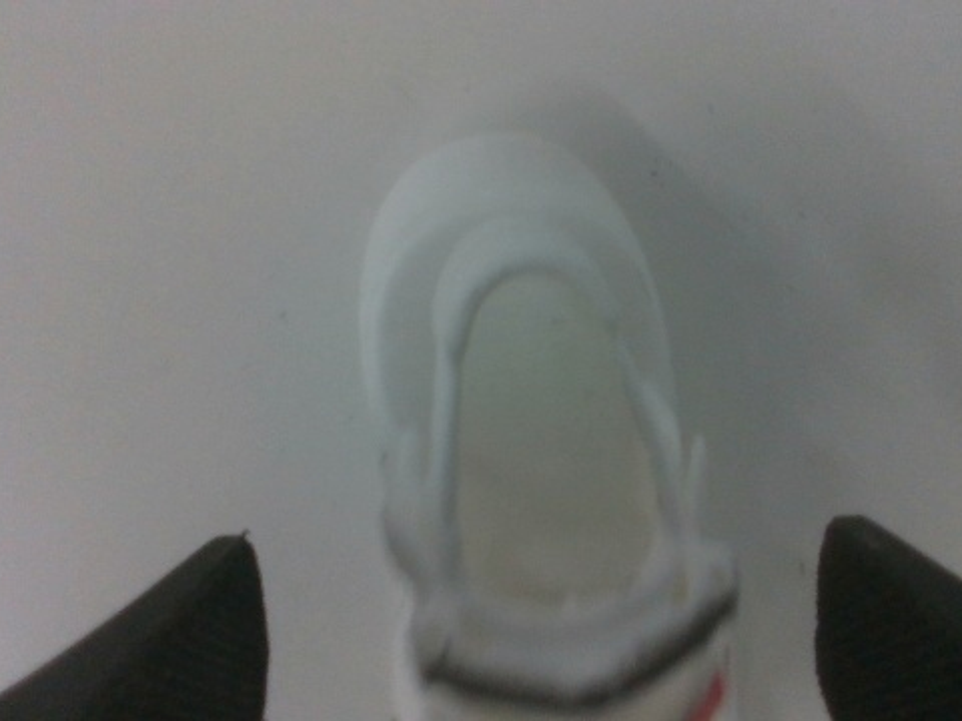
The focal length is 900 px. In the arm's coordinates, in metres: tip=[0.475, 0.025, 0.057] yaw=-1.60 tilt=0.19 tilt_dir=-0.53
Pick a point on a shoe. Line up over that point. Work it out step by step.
Shoe: pixel (534, 441)
Spot straight below the gripper: (515, 461)
Error right in the image ≈ 0.004 m
Error up in the image ≈ 0.004 m
Image right, in the arm's axes = (cos(yaw), sin(yaw)) = (cos(-1.60), sin(-1.60)) = (-0.029, -1.000)
Image up, in the arm's axes = (-sin(yaw), cos(yaw)) = (1.000, -0.029)
Move = error right × image right + error up × image up = 0.004 × (-0.029, -1.000) + 0.004 × (1.000, -0.029) = (0.004, -0.004) m
New position = tip + move = (0.475, 0.025) + (0.004, -0.004) = (0.479, 0.021) m
Distance to move = √(0.004² + (-0.004)²) = 0.006 m
Already lined up (within 0.02 m)? 0.006 < 0.02, so yes
